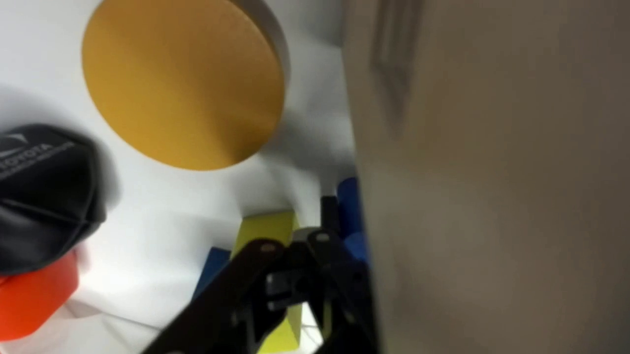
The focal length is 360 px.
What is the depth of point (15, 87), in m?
0.147
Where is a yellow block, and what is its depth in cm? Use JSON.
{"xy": [182, 65], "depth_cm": 12.3}
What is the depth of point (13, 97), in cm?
15.0
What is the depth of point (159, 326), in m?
0.239
